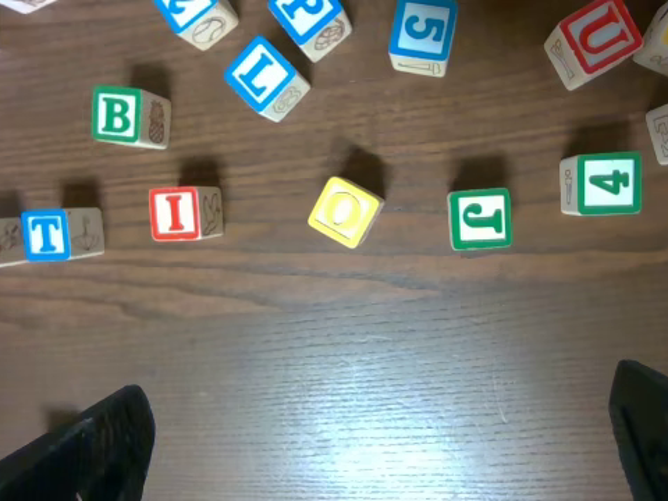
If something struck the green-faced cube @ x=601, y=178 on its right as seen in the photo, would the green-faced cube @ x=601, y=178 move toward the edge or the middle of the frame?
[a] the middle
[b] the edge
[a]
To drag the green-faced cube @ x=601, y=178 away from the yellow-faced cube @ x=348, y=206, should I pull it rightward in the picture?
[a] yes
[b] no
[a]
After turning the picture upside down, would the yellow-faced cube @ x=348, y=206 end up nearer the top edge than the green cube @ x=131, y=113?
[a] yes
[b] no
[a]
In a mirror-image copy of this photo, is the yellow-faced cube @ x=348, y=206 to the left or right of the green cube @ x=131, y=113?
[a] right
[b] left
[b]
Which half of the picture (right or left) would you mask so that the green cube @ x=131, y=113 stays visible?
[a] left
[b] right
[b]
